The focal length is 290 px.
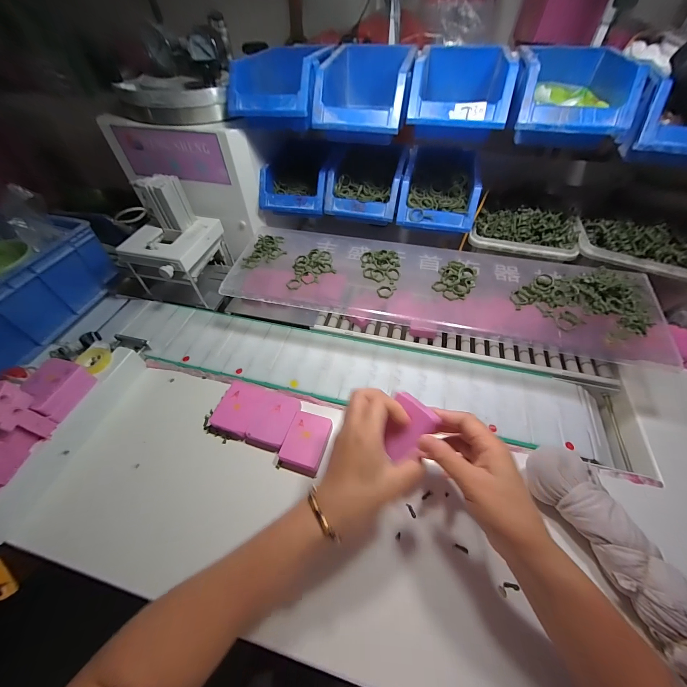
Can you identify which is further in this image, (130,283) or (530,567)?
(130,283)

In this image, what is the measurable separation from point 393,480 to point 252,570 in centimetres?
14.0

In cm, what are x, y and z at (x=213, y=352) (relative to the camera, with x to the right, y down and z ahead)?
(-21.4, 1.5, 48.5)

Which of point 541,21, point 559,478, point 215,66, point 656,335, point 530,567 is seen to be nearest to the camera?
point 530,567

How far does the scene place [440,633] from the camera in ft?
0.938

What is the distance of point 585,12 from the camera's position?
19.17 inches

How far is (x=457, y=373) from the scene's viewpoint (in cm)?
45.1

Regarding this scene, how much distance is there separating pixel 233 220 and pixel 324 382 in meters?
0.363

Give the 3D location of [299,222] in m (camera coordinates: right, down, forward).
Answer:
(-0.107, -0.297, 0.724)

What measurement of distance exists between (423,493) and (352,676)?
178 millimetres

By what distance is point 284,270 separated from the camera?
487mm

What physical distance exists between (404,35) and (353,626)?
872 millimetres

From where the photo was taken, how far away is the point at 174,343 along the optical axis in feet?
1.649

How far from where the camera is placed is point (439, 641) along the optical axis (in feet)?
0.927

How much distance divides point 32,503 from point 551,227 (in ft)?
2.640

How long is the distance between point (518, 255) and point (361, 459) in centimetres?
42.0

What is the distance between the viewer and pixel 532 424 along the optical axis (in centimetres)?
40.1

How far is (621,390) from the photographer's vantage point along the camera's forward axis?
445 mm

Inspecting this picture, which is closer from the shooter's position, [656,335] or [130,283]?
[656,335]

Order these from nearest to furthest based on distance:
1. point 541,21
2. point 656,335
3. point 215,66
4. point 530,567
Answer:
point 530,567
point 656,335
point 215,66
point 541,21

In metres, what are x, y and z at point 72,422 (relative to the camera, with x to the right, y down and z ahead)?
(-0.359, 0.104, 0.389)

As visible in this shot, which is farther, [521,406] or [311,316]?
[311,316]

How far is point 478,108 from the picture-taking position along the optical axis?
0.364 m
